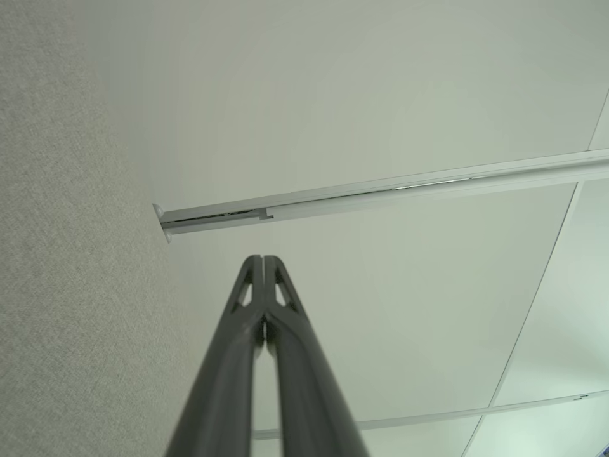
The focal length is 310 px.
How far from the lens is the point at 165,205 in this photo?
715mm

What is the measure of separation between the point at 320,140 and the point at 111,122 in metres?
0.45

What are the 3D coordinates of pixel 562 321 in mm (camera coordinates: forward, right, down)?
(1041, 821, 298)

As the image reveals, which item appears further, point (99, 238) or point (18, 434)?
point (99, 238)

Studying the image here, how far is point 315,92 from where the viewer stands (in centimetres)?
64.2

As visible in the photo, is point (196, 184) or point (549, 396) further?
point (549, 396)

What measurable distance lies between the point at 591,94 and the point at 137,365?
3.190 ft

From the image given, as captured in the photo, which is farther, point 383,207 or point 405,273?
point 405,273

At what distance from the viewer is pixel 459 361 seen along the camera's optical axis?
111.8cm

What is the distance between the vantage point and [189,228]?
2.492 feet

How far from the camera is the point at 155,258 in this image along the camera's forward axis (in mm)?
355

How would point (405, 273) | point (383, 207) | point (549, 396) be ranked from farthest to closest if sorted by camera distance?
1. point (549, 396)
2. point (405, 273)
3. point (383, 207)

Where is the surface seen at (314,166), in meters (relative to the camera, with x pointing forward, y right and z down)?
(0.718, 0.022, -0.139)

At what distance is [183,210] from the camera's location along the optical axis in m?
0.73

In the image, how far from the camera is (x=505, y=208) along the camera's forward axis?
828 millimetres

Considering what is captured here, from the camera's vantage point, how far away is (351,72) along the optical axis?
63.3cm

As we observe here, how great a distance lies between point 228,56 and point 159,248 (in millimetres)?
409

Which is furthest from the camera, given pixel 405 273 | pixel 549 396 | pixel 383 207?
pixel 549 396

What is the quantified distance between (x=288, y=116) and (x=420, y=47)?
0.28 metres

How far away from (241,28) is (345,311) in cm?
76.3

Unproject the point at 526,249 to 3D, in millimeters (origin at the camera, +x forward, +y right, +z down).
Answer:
(901, 604, 59)

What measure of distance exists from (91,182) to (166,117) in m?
0.43

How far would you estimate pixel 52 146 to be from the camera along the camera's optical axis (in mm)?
204
